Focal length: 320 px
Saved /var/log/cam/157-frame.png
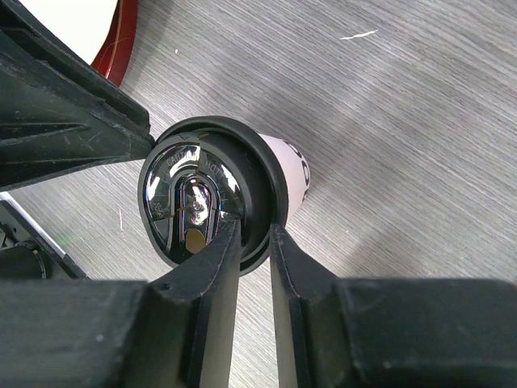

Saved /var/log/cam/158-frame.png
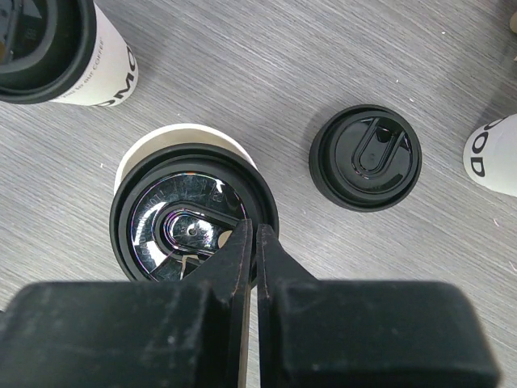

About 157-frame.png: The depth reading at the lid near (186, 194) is 6.4in.
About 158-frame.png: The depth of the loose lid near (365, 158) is 9.9in.
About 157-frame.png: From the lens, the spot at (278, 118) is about 10.2in away.
